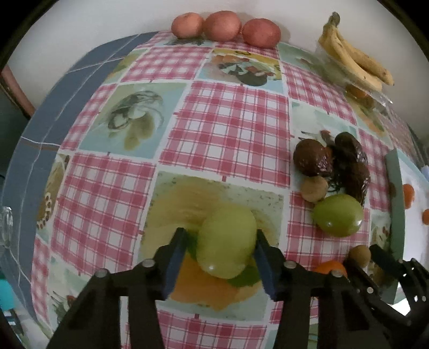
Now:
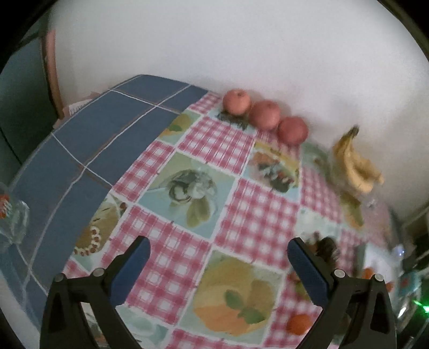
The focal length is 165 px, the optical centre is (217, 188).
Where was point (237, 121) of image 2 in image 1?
[191, 41]
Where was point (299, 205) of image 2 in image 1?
[288, 98]
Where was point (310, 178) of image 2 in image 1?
[297, 73]
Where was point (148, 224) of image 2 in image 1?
[86, 166]
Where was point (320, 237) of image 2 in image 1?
[332, 136]
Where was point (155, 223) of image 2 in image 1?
[92, 162]
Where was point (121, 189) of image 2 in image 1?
[66, 144]
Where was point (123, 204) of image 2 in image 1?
[67, 157]
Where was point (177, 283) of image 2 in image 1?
[118, 232]
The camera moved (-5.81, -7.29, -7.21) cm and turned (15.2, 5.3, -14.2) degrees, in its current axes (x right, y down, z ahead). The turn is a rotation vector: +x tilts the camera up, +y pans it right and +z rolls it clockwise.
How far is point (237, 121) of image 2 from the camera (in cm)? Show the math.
In image 1: (191, 41)
Lens distortion: too large to triangulate
Estimated depth ≈ 36.9 cm
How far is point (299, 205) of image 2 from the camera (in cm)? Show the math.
In image 1: (288, 98)
Lens distortion: too large to triangulate
Estimated depth ≈ 27.5 cm
